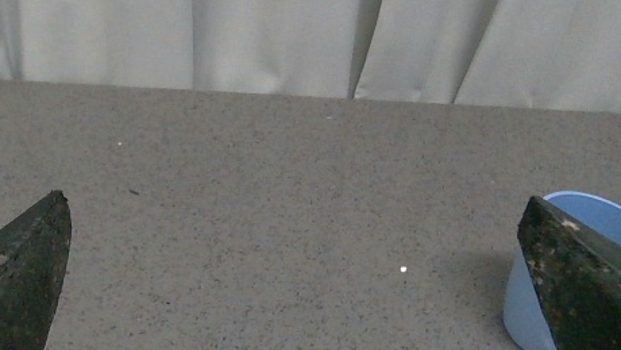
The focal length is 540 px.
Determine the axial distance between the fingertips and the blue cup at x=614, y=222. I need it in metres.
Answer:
0.206 metres
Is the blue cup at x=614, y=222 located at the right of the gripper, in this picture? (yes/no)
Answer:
yes
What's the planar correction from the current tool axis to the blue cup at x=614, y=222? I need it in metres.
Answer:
right by 0.252 metres, down by 0.183 metres
